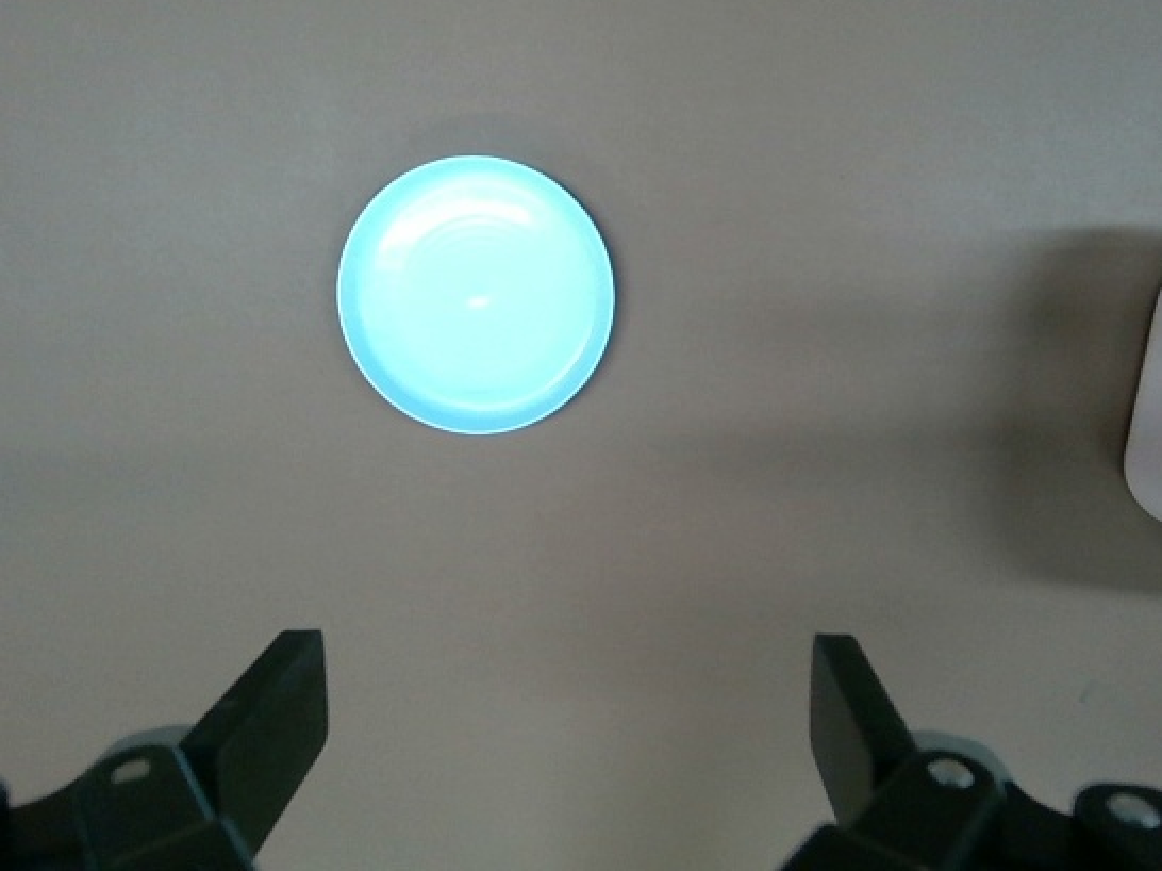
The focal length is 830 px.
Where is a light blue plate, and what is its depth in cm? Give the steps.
Position in the image: (473, 269)
Edge pixels: (475, 156), (475, 433)
Size in pixels = 433 - 156 = 277 px
Real size ~ 18.6 cm
Depth = focal length * real size / size in pixels = 830 * 18.6 / 277 = 55.7 cm
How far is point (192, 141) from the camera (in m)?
0.559
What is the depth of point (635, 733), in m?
0.613
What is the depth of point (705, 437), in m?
0.583
